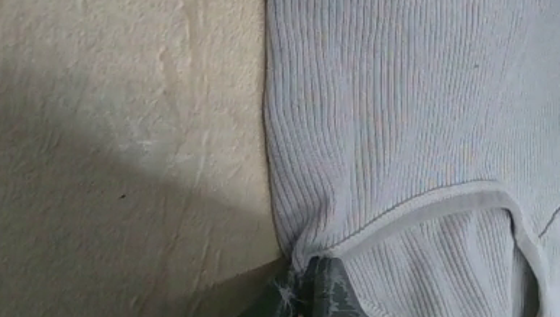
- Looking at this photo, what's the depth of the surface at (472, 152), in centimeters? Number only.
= 18
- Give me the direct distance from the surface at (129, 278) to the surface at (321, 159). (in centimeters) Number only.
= 5
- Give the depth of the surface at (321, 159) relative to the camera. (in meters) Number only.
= 0.14
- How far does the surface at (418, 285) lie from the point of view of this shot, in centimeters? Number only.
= 19
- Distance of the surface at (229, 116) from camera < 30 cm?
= Yes
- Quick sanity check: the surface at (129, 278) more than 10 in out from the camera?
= No
